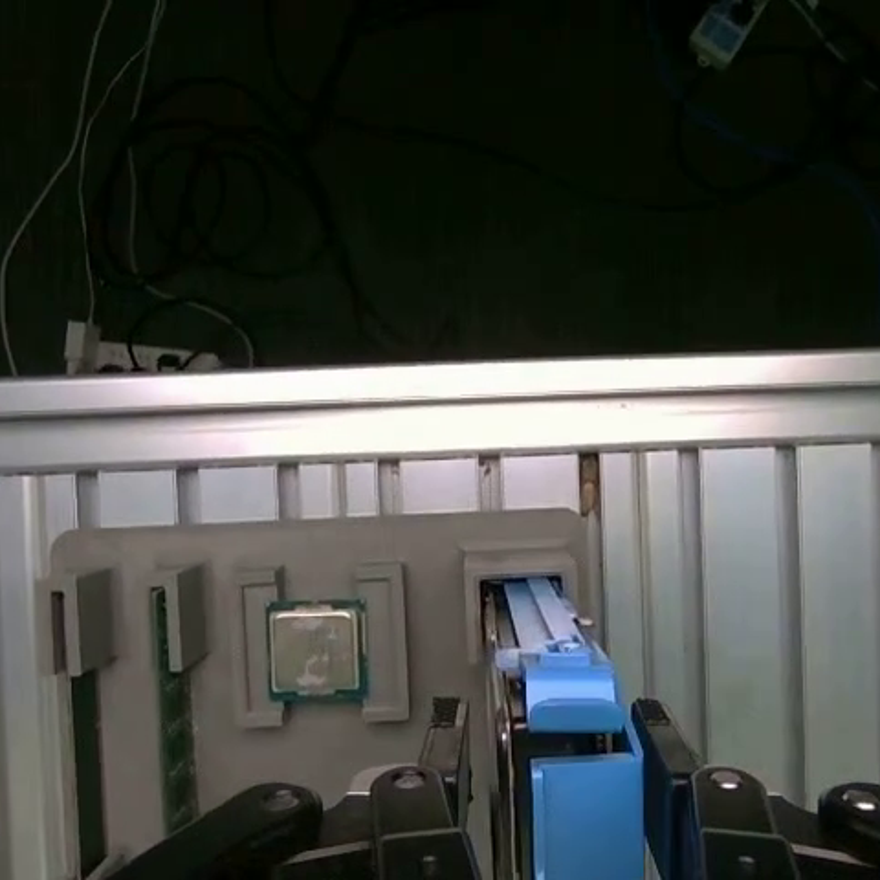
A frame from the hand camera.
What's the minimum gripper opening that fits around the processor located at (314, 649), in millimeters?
36 mm

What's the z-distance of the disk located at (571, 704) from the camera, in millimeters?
130 mm

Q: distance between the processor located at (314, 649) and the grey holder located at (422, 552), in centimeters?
5.3 cm

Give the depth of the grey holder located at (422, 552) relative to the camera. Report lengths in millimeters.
279 mm

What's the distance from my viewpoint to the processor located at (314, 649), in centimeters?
26.6 cm

